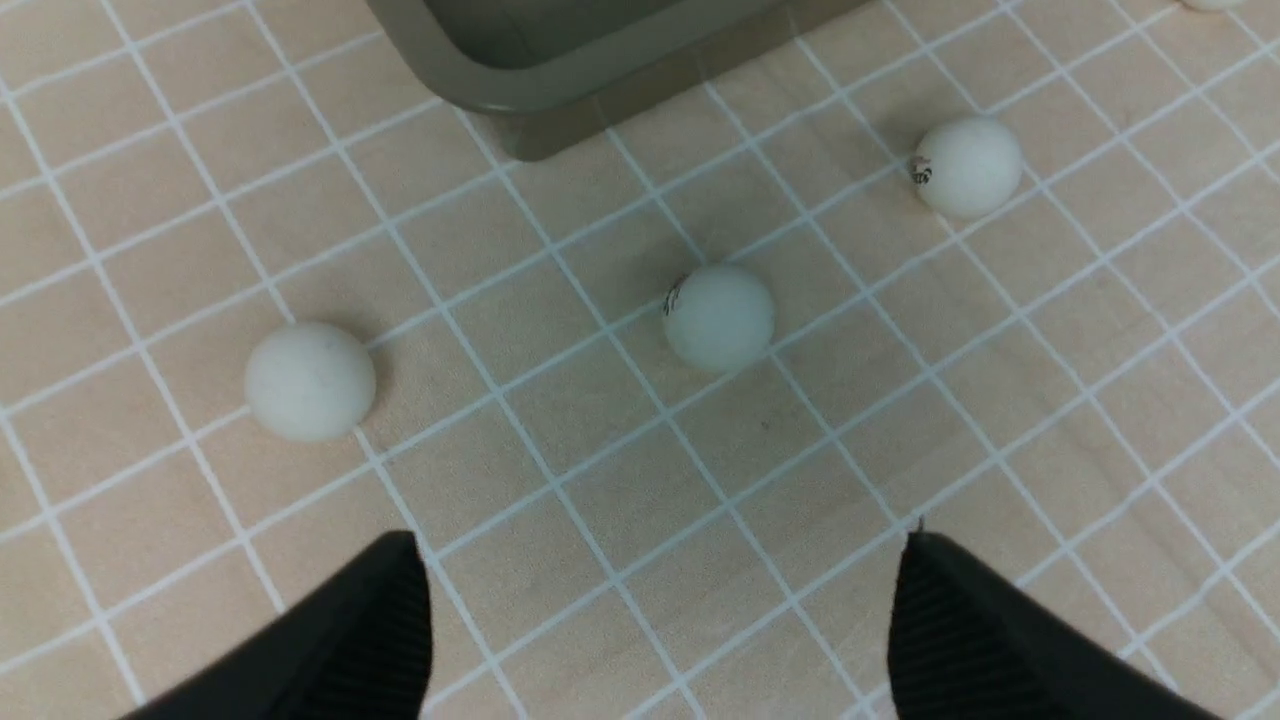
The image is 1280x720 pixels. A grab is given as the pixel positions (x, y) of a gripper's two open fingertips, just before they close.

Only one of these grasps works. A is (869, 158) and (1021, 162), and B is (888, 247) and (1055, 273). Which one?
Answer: A

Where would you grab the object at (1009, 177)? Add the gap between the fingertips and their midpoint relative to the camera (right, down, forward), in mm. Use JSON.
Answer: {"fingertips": [[888, 142], [1014, 232]], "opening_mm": 61, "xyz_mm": [123, -74, 362]}

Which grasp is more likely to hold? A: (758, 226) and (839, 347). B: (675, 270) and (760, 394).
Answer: B

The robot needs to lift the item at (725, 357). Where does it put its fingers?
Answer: [[636, 300], [786, 370]]

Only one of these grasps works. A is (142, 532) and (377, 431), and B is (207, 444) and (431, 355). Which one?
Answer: B

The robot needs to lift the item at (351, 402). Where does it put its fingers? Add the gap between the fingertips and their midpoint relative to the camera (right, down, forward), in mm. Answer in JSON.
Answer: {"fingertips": [[239, 451], [399, 345]], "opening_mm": 62, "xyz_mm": [-110, 8, 307]}

